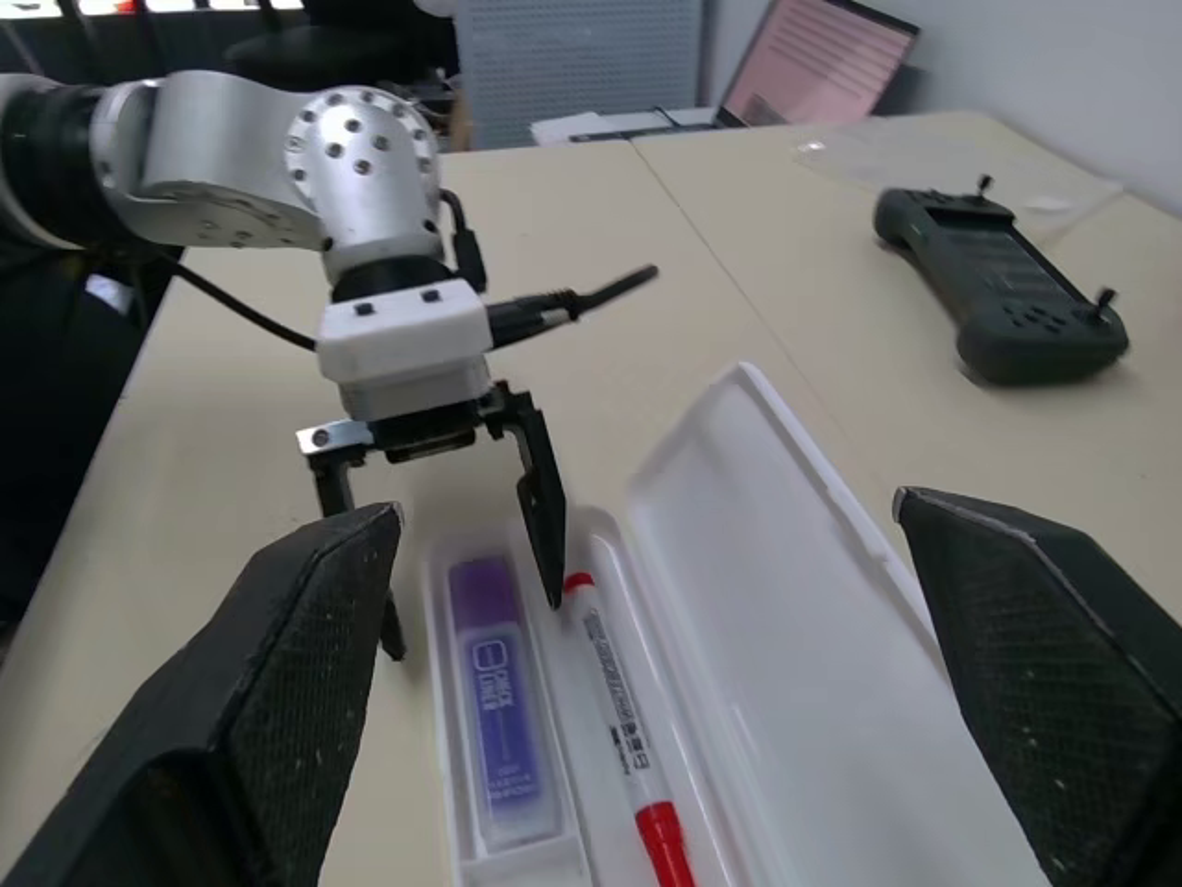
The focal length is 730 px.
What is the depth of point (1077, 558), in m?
0.071
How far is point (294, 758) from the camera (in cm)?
6.5
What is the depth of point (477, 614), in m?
0.283
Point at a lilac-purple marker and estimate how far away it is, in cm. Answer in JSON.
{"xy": [503, 703], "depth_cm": 25.5}
